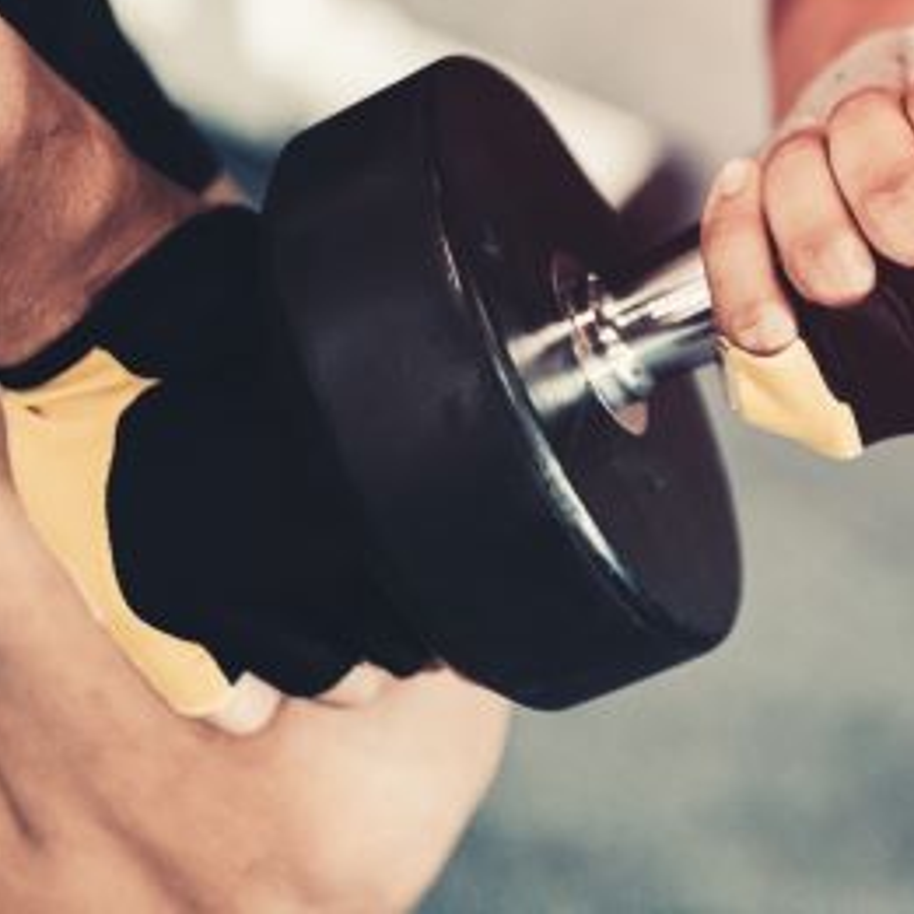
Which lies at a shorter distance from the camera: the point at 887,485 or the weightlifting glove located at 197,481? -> the weightlifting glove located at 197,481
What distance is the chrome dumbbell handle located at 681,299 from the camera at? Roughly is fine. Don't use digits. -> seventy centimetres
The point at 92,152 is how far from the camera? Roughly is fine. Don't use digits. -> seventy-three centimetres
